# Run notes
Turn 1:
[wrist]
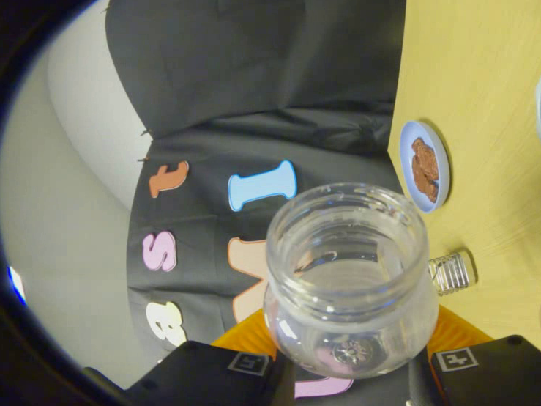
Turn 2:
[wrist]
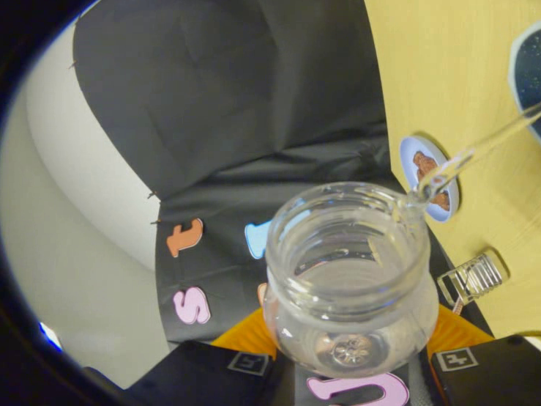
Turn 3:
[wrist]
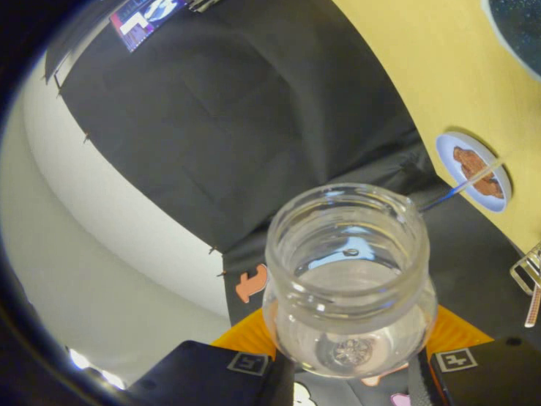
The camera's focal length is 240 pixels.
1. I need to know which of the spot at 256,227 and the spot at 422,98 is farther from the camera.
Seen from the camera, of the spot at 256,227 and the spot at 422,98 the further one is the spot at 256,227.
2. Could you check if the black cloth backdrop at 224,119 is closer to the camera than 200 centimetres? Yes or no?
Yes
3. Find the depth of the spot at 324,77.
The spot at 324,77 appears at a camera distance of 95.2 centimetres.
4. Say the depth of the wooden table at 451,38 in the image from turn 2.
The z-distance from the camera to the wooden table at 451,38 in the image from turn 2 is 17.6 centimetres.
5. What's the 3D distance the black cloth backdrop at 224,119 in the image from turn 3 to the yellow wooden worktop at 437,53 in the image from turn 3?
The straight-line distance between the black cloth backdrop at 224,119 in the image from turn 3 and the yellow wooden worktop at 437,53 in the image from turn 3 is 120.5 centimetres.
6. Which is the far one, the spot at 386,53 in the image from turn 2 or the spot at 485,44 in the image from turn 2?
Between the spot at 386,53 in the image from turn 2 and the spot at 485,44 in the image from turn 2, the object deeper in the scene is the spot at 386,53 in the image from turn 2.
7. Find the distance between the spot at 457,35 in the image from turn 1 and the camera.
The distance between the camera and the spot at 457,35 in the image from turn 1 comes out to 19.2 centimetres.
